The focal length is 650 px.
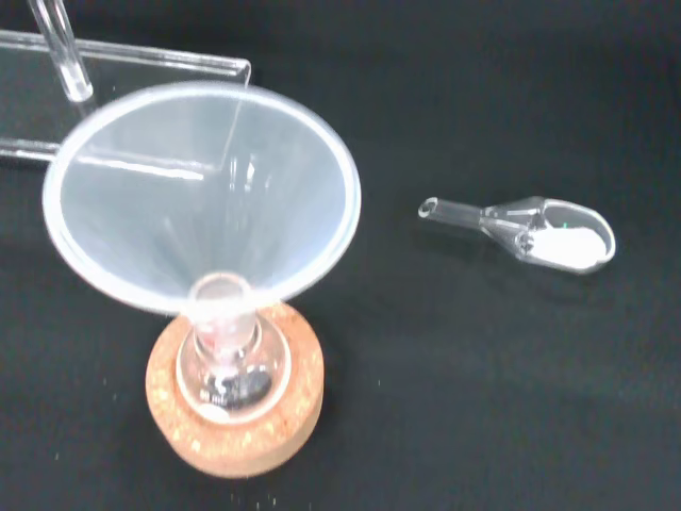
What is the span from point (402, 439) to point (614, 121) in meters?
0.260

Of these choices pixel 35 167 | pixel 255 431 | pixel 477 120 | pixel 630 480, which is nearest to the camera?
pixel 255 431

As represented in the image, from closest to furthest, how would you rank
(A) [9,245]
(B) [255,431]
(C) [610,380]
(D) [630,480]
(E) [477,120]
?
(B) [255,431], (D) [630,480], (C) [610,380], (A) [9,245], (E) [477,120]

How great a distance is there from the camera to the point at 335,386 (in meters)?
0.320

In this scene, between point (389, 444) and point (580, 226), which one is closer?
point (389, 444)

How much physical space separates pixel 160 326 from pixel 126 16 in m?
0.249

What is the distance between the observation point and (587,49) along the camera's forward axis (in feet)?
1.532

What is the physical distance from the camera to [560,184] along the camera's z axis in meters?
0.398

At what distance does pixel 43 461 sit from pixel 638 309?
30.6 cm

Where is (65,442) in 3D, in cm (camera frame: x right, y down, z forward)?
(-12.7, 8.5, 30.0)

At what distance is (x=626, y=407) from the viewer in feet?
1.058

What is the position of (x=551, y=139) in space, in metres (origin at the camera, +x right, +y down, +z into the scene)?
(0.133, -0.075, 0.417)

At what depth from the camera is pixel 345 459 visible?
0.302 meters

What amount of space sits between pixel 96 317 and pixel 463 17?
1.088 feet

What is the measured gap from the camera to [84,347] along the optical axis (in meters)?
0.325

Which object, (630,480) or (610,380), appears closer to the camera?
(630,480)

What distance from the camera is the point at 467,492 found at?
29.7cm

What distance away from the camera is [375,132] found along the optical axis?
1.357 ft

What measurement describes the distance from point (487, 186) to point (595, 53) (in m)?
0.154

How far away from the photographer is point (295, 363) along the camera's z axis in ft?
0.961

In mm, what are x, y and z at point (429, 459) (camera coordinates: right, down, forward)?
(40, 95, 304)

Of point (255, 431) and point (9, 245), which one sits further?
point (9, 245)

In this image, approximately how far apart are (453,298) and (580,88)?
0.637ft
